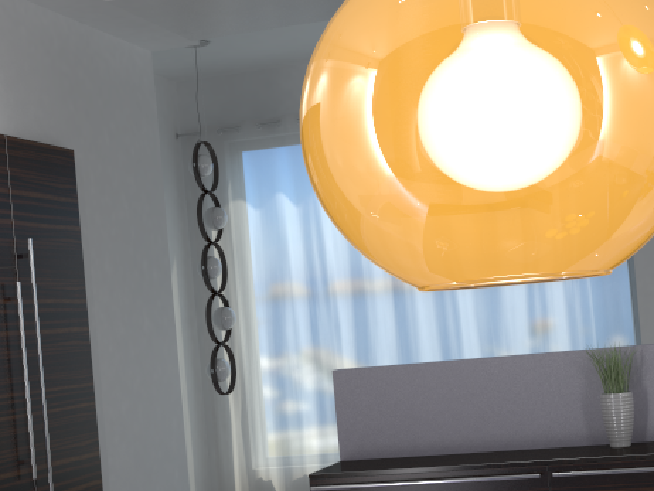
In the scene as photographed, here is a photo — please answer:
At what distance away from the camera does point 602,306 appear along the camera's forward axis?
8.64 metres

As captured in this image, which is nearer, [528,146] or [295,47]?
[528,146]

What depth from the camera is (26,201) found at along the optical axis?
5867 millimetres

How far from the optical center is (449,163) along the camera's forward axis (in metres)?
0.97

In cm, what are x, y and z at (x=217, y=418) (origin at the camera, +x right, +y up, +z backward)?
(-83, -131, -957)

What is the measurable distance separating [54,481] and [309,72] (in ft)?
16.5

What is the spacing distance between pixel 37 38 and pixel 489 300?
3.93 meters

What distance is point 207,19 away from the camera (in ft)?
22.3

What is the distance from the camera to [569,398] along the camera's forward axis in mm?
5787

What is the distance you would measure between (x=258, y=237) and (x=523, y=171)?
852 centimetres

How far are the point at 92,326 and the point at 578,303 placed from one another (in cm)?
370

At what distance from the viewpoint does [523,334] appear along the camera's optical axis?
8.80m

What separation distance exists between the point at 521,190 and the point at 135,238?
6137 millimetres

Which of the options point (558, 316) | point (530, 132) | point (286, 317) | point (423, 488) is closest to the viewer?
point (530, 132)

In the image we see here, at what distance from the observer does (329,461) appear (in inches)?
364

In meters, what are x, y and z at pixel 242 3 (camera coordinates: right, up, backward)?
(-0.42, 1.23, -6.53)

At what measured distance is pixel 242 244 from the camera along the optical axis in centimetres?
955

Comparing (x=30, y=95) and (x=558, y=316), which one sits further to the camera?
(x=558, y=316)

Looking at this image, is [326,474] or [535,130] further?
[326,474]

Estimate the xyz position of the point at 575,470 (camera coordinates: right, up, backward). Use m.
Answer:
(1.07, -0.97, -5.30)

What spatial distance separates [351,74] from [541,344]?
26.1 feet

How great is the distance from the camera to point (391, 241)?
1038 millimetres

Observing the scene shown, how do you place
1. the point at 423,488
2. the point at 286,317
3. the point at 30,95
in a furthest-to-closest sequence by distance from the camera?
the point at 286,317 → the point at 30,95 → the point at 423,488
